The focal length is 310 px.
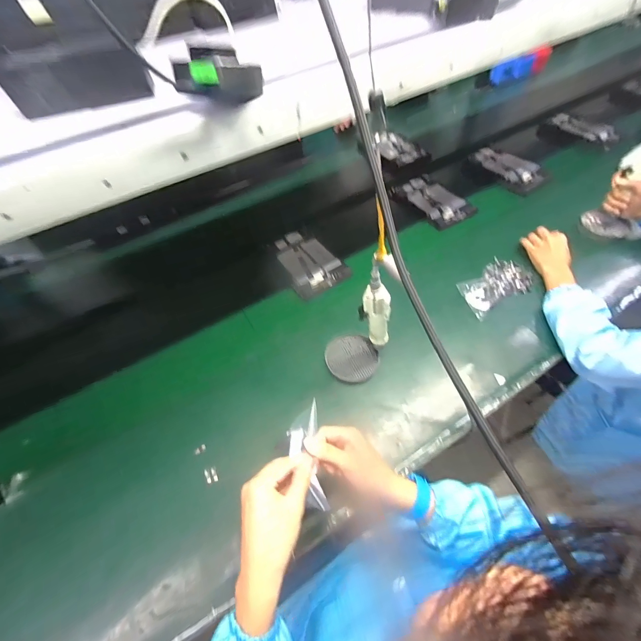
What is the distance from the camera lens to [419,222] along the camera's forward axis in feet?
2.98

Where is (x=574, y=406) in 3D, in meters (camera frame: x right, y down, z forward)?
(0.624, 0.211, 0.761)

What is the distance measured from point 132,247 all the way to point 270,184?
0.52m

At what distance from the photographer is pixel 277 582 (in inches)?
13.41

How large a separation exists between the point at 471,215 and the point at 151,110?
84.3cm

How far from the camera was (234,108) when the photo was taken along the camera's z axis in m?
0.37

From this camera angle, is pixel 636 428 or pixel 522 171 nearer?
pixel 636 428

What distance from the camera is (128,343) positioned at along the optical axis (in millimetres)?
1081

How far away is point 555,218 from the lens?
2.931 feet

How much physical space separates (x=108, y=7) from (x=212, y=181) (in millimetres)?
542

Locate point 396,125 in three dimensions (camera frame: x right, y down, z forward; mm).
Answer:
(370, -949, 1509)

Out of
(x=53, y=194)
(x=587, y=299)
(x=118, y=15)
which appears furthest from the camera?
(x=587, y=299)

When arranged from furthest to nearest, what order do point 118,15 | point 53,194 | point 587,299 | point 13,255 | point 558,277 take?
point 13,255 → point 558,277 → point 587,299 → point 118,15 → point 53,194

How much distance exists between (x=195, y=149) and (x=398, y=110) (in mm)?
1352

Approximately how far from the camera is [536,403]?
3.864 ft

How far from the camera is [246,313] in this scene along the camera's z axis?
795 mm

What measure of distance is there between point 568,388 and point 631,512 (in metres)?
0.33

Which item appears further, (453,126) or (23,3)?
(453,126)

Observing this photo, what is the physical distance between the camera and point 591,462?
0.78 metres

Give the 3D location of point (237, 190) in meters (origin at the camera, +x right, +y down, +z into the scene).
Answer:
(-0.297, -0.464, 1.106)

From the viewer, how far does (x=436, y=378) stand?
2.015 feet

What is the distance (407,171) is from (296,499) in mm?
1059

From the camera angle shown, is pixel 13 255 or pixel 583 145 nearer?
pixel 13 255
